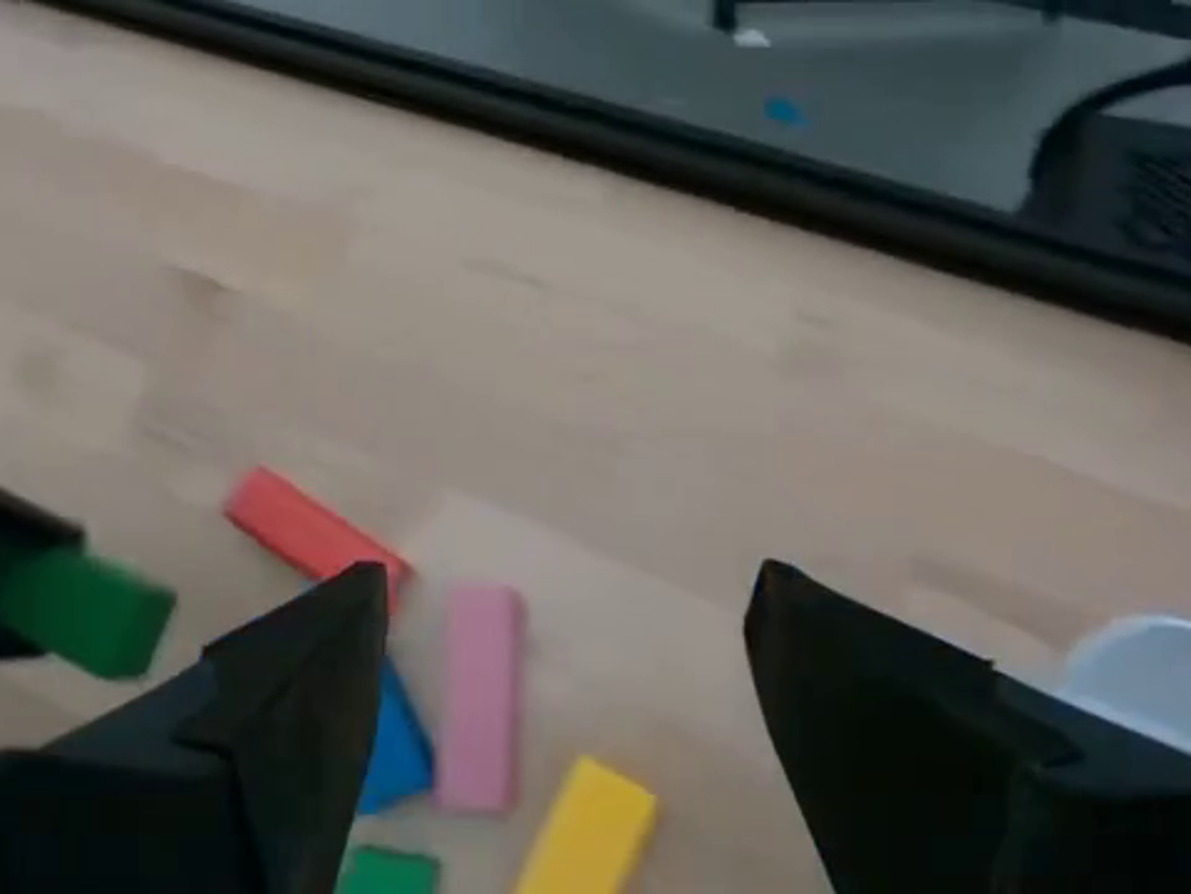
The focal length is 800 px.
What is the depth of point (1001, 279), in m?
0.313
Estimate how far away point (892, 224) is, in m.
0.312
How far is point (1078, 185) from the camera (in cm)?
61.6
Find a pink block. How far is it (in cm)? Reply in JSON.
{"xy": [480, 696], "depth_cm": 27.9}
